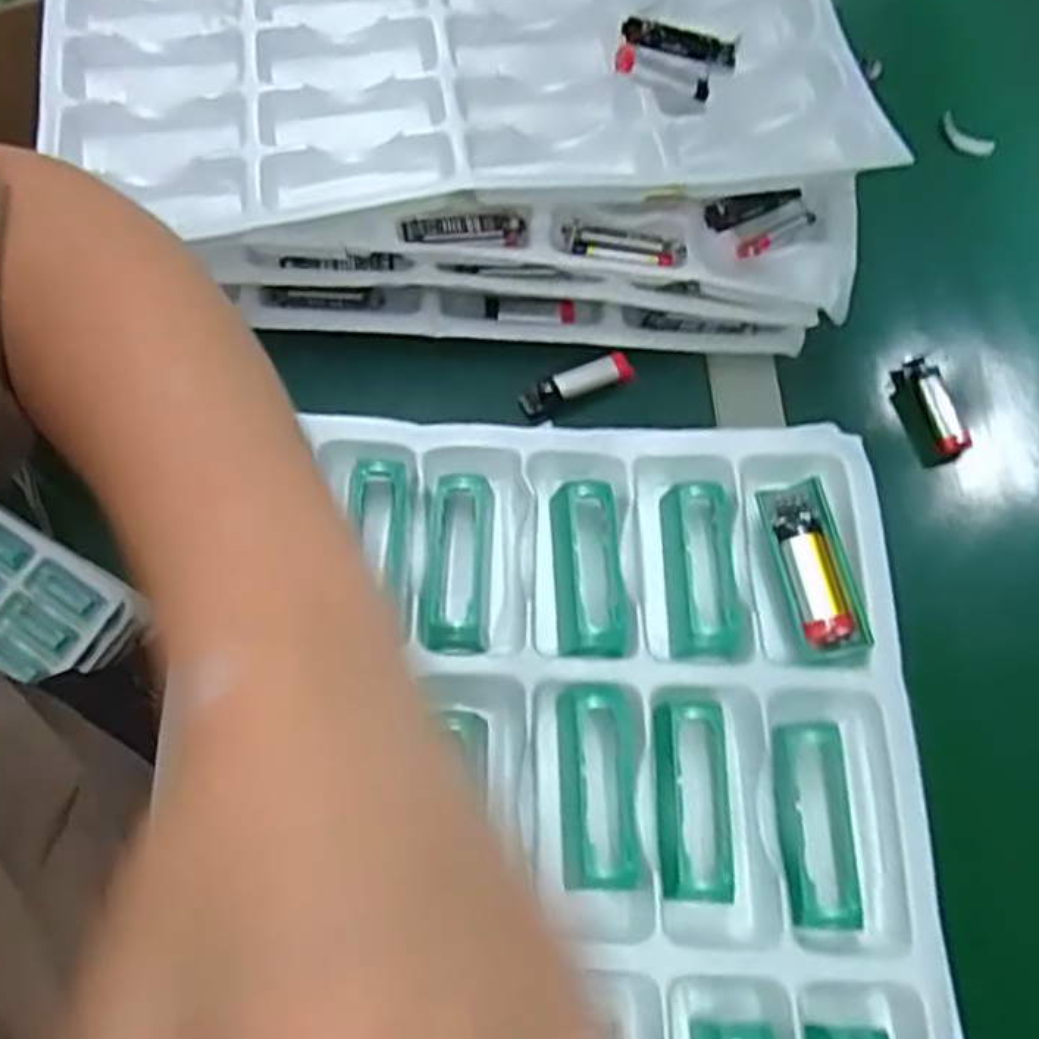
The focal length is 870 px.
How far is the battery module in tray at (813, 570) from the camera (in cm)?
38.0
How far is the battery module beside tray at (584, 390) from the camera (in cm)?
52.2
